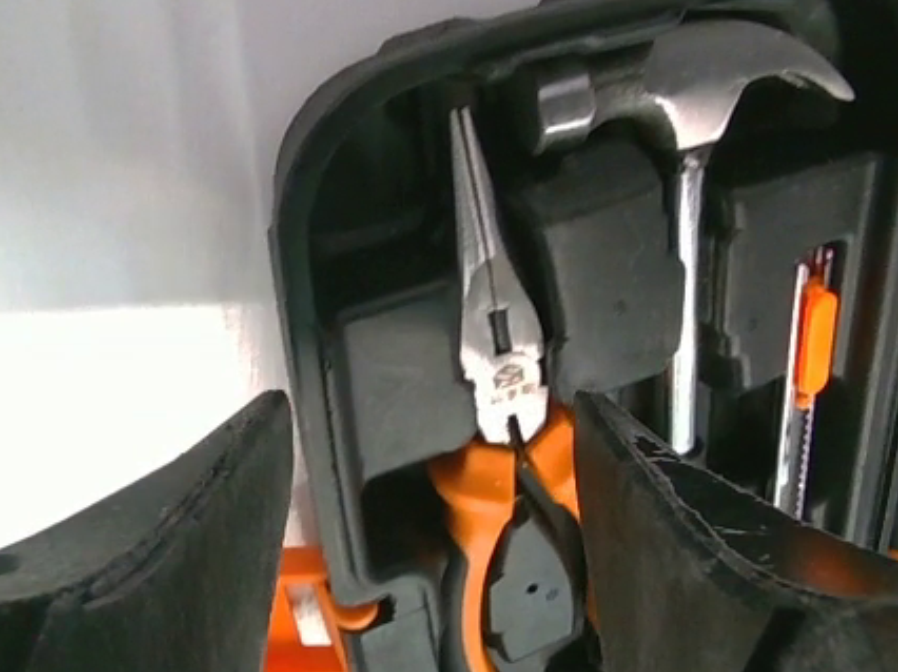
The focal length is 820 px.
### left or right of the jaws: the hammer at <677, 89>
right

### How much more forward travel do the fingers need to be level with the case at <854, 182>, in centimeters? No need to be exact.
6

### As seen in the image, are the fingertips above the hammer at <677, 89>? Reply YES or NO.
NO

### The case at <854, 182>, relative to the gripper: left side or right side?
right

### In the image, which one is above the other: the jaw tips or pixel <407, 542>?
the jaw tips

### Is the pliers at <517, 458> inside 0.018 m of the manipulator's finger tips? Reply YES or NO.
NO

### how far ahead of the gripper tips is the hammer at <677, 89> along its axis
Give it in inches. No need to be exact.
2

